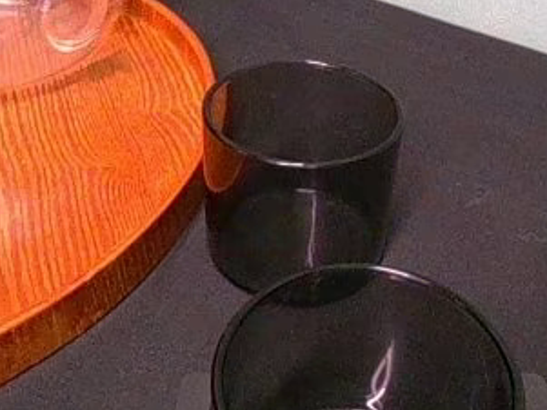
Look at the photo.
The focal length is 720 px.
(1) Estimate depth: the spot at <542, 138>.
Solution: 32.9 cm, roughly.
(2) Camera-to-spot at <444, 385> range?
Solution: Around 18.6 cm.
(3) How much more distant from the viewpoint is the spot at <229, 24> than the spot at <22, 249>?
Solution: That's about 15.8 cm.
